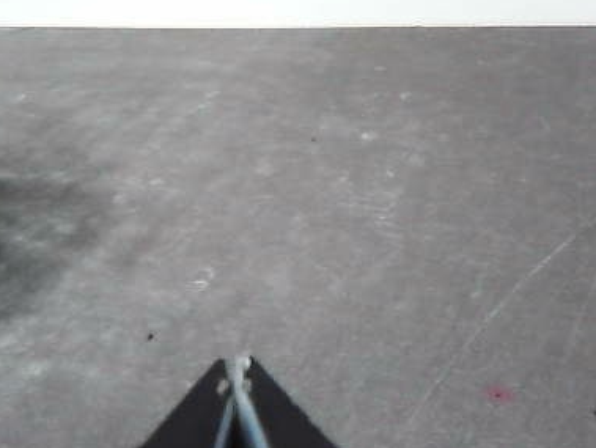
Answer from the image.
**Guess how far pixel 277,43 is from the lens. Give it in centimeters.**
74.0 cm

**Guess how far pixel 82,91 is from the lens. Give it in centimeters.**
64.3 cm

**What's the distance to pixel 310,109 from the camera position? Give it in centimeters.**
57.9 cm

